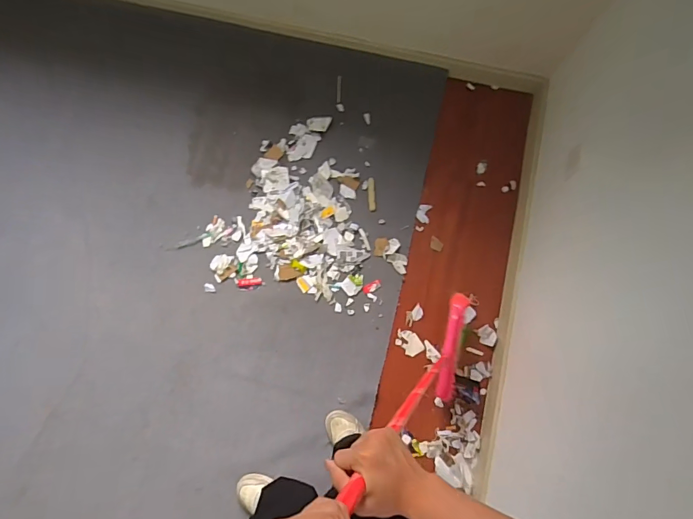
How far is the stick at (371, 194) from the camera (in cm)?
151.2
